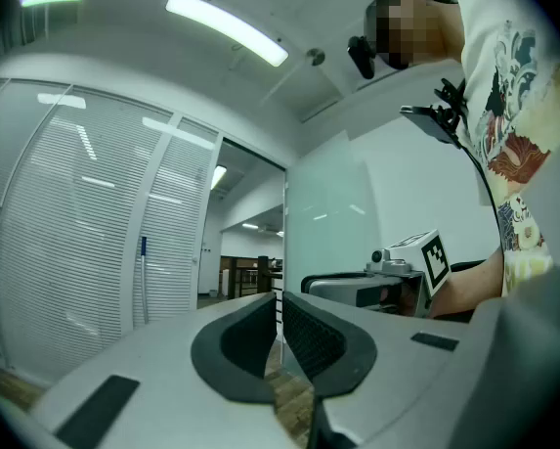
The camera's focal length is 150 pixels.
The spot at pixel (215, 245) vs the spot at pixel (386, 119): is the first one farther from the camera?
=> yep
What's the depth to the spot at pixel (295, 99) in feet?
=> ~6.9 ft
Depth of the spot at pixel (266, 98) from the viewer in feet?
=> ~5.1 ft
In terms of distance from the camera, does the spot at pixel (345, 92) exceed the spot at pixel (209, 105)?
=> yep
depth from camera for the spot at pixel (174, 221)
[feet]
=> ~3.1 ft
